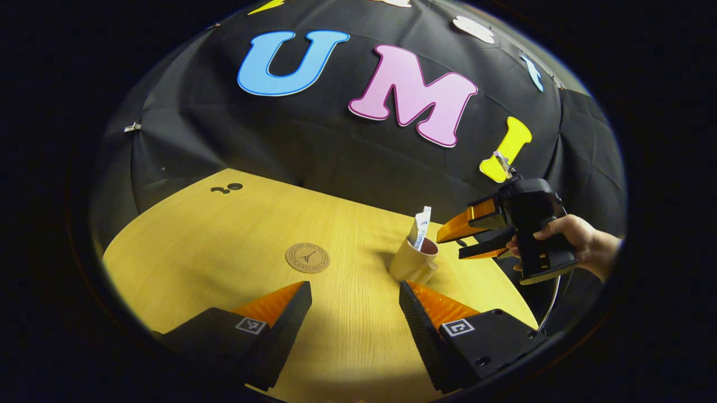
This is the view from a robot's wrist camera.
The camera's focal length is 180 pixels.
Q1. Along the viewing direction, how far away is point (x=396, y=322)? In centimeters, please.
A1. 24.9 cm.

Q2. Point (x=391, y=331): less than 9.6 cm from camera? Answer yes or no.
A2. No.

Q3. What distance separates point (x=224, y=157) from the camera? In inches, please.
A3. 19.1 in.

